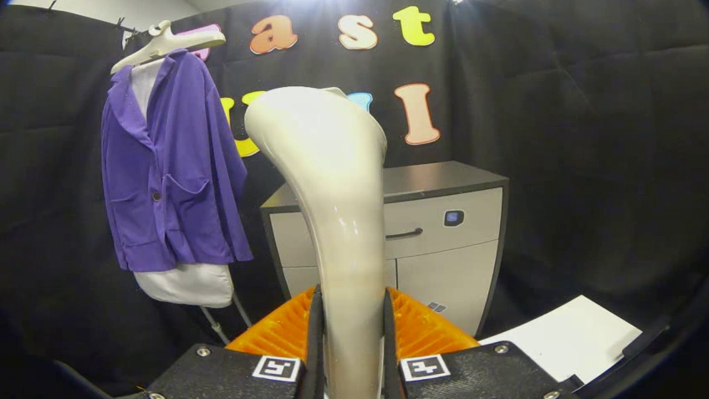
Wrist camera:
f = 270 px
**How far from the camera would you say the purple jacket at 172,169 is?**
19.4 in

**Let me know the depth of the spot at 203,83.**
19.6 in

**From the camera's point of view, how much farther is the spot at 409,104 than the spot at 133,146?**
22.6 in

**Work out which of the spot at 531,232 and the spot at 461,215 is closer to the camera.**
the spot at 461,215

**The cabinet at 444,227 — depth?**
22.0 in

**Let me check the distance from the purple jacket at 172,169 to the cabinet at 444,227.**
23.6 in

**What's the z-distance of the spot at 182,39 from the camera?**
18.5 in

